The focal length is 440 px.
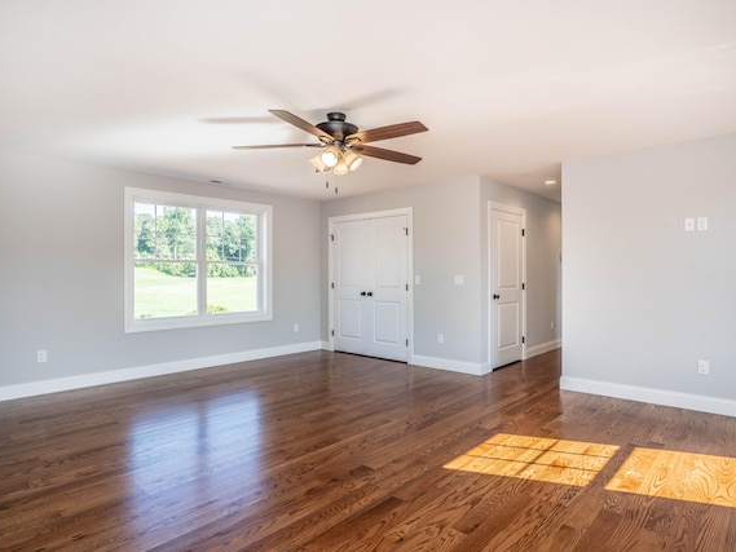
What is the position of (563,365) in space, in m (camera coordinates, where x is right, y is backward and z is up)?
(2.01, -4.49, -0.92)

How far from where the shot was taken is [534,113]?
3.12 m

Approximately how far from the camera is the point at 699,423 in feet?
11.1

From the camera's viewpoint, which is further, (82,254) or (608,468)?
(82,254)

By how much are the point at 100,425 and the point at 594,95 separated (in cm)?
433

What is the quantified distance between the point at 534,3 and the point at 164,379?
5.01 metres

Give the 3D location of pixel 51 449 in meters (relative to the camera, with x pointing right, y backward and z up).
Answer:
(-2.17, -3.12, -1.19)

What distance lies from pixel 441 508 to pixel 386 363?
3.70 meters

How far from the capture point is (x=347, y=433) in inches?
131

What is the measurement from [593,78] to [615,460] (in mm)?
2358

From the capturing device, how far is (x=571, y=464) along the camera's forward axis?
107 inches

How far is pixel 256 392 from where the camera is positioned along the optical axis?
14.8 feet

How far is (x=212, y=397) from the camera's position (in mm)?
4352

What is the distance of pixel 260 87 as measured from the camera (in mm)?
2775

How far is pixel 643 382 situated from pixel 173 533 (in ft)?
12.9

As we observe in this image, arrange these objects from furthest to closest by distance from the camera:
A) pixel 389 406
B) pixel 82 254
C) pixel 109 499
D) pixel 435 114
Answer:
pixel 82 254, pixel 389 406, pixel 435 114, pixel 109 499

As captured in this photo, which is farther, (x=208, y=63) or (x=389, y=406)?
(x=389, y=406)

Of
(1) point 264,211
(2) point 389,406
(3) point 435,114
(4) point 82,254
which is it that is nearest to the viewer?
(3) point 435,114

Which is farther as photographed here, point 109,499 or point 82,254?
point 82,254

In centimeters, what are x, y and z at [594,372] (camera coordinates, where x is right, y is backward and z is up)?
(223, -429, -96)

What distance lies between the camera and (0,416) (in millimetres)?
3848

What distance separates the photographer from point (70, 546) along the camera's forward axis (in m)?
1.98

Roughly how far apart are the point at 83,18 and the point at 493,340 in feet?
15.8
